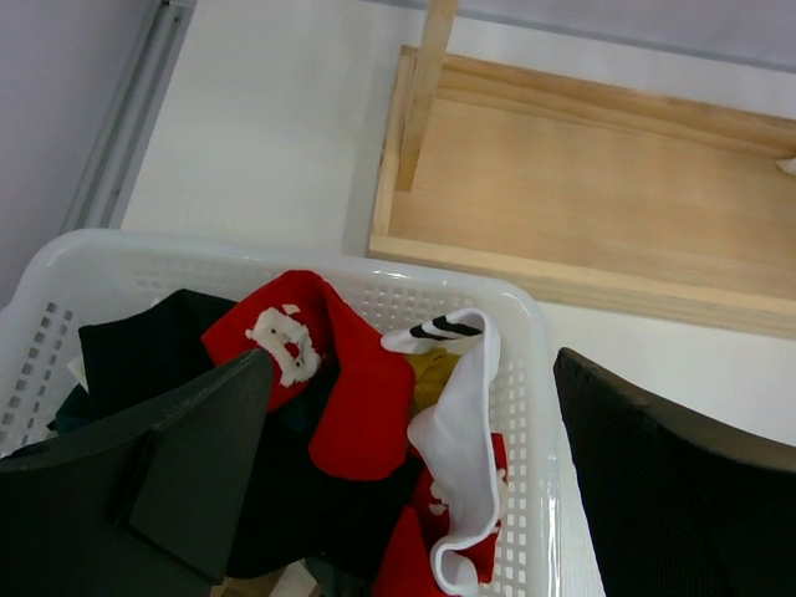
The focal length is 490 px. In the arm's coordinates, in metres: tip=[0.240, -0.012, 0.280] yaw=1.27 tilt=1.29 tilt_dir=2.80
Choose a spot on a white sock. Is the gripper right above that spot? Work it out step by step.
White sock: pixel (467, 423)
Where the gripper would land: (373, 443)
Offset right in the picture ≈ 0.055 m
Offset up in the picture ≈ 0.009 m
Picture right, in the arm's axes = (cos(yaw), sin(yaw)) = (cos(1.27), sin(1.27)) = (0.296, 0.955)
Picture up, in the arm's axes = (-sin(yaw), cos(yaw)) = (-0.955, 0.296)
Move = offset right * picture right + offset up * picture up = 0.055 * (0.296, 0.955) + 0.009 * (-0.955, 0.296) = (0.008, 0.055) m
Goal = tip + move = (0.240, -0.012) + (0.008, 0.055) = (0.248, 0.043) m
Distance to move = sqrt(0.008^2 + 0.055^2) = 0.056 m
Lined up (within 0.02 m)? 0.056 >= 0.02, so no
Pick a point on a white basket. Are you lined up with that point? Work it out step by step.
White basket: pixel (532, 373)
Where the gripper would land: (373, 443)
Offset right in the picture ≈ 0.104 m
Offset up in the picture ≈ 0.044 m
Picture right, in the arm's axes = (cos(yaw), sin(yaw)) = (cos(1.27), sin(1.27)) = (0.296, 0.955)
Picture up, in the arm's axes = (-sin(yaw), cos(yaw)) = (-0.955, 0.296)
Move = offset right * picture right + offset up * picture up = 0.104 * (0.296, 0.955) + 0.044 * (-0.955, 0.296) = (-0.011, 0.112) m
Goal = tip + move = (0.240, -0.012) + (-0.011, 0.112) = (0.229, 0.100) m
Distance to move = sqrt((-0.011)^2 + 0.112^2) = 0.113 m
Lined up (within 0.02 m)? 0.113 >= 0.02, so no
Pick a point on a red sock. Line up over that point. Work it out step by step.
Red sock: pixel (361, 398)
Where the gripper would land: (373, 443)
Offset right in the picture ≈ -0.010 m
Offset up in the picture ≈ 0.025 m
Picture right, in the arm's axes = (cos(yaw), sin(yaw)) = (cos(1.27), sin(1.27)) = (0.296, 0.955)
Picture up, in the arm's axes = (-sin(yaw), cos(yaw)) = (-0.955, 0.296)
Move = offset right * picture right + offset up * picture up = -0.010 * (0.296, 0.955) + 0.025 * (-0.955, 0.296) = (-0.027, -0.002) m
Goal = tip + move = (0.240, -0.012) + (-0.027, -0.002) = (0.213, -0.014) m
Distance to move = sqrt((-0.027)^2 + (-0.002)^2) = 0.027 m
Already lined up (within 0.02 m)? 0.027 >= 0.02, so no
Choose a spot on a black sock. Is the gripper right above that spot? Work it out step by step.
Black sock: pixel (149, 355)
Where the gripper would land: (373, 443)
Offset right in the picture ≈ -0.153 m
Offset up in the picture ≈ 0.053 m
Picture right, in the arm's axes = (cos(yaw), sin(yaw)) = (cos(1.27), sin(1.27)) = (0.296, 0.955)
Picture up, in the arm's axes = (-sin(yaw), cos(yaw)) = (-0.955, 0.296)
Move = offset right * picture right + offset up * picture up = -0.153 * (0.296, 0.955) + 0.053 * (-0.955, 0.296) = (-0.096, -0.130) m
Goal = tip + move = (0.240, -0.012) + (-0.096, -0.130) = (0.144, -0.142) m
Distance to move = sqrt((-0.096)^2 + (-0.130)^2) = 0.162 m
Lined up (within 0.02 m)? 0.162 >= 0.02, so no
